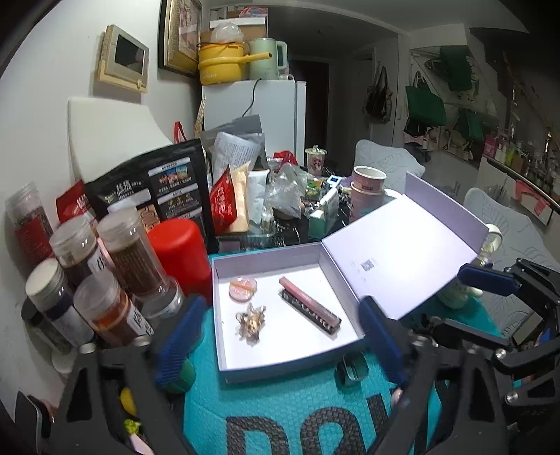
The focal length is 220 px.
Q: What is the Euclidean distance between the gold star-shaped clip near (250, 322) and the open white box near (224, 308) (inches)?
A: 3.0 in
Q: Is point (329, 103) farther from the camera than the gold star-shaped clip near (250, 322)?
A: Yep.
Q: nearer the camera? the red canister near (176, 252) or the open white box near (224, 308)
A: It looks like the red canister is nearer.
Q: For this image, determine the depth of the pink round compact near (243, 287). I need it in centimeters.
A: I'd estimate 39.4 cm.
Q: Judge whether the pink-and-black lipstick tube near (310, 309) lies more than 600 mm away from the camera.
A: Nope.
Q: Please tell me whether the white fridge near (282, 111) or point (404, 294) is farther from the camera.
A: I'd go with the white fridge near (282, 111).
